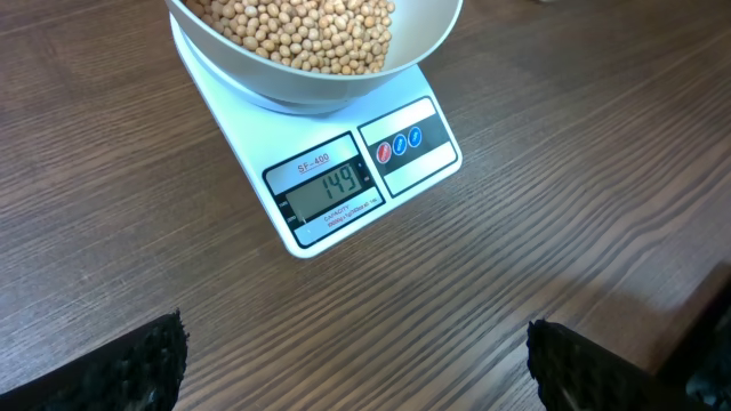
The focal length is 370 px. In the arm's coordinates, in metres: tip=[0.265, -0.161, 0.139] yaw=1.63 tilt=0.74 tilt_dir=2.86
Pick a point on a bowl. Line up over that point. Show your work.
Bowl: pixel (425, 17)
Going straight down, the gripper lands at: (293, 310)
Offset right in the image ≈ 0.060 m
Offset up in the image ≈ 0.175 m
Image right, in the arm's axes = (cos(yaw), sin(yaw)) = (cos(1.63), sin(1.63)) = (-0.059, 0.998)
Image up, in the arm's axes = (-sin(yaw), cos(yaw)) = (-0.998, -0.059)
Move = offset right × image right + offset up × image up = 0.060 × (-0.059, 0.998) + 0.175 × (-0.998, -0.059) = (-0.178, 0.050) m
Target = tip + move = (0.265, -0.161) + (-0.178, 0.050) = (0.087, -0.111) m
Distance to move = √((-0.178)² + 0.050²) = 0.185 m
Lined up to begin with (within 0.02 m)? 0.185 ≥ 0.02, so no
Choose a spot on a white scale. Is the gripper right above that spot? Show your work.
White scale: pixel (338, 164)
Going straight down, the gripper lands at: (293, 310)
Offset right in the image ≈ 0.023 m
Offset up in the image ≈ 0.094 m
Image right, in the arm's axes = (cos(yaw), sin(yaw)) = (cos(1.63), sin(1.63)) = (-0.059, 0.998)
Image up, in the arm's axes = (-sin(yaw), cos(yaw)) = (-0.998, -0.059)
Move = offset right × image right + offset up × image up = 0.023 × (-0.059, 0.998) + 0.094 × (-0.998, -0.059) = (-0.095, 0.017) m
Target = tip + move = (0.265, -0.161) + (-0.095, 0.017) = (0.170, -0.144) m
Distance to move = √((-0.095)² + 0.017²) = 0.097 m
Lined up (within 0.02 m)? 0.097 ≥ 0.02, so no
